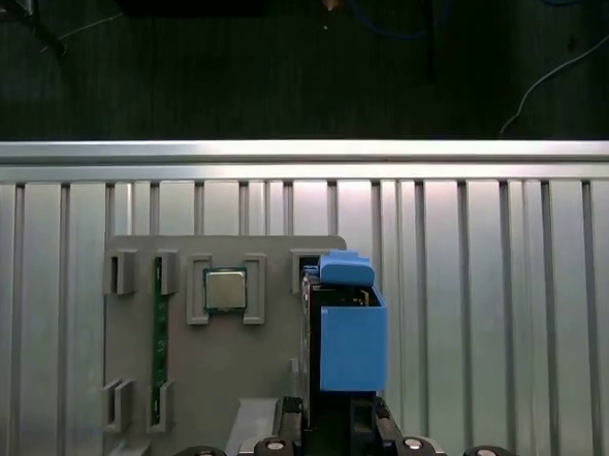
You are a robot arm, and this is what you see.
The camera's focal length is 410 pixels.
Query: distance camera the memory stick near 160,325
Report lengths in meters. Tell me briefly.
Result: Roughly 0.33 m from the viewpoint.
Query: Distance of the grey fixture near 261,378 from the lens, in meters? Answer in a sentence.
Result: The camera is 0.35 m from the grey fixture near 261,378.
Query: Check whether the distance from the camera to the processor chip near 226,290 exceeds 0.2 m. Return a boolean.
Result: True
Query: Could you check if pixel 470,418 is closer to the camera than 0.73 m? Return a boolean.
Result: True
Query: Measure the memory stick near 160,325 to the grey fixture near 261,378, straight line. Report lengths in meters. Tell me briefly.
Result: 0.10 m
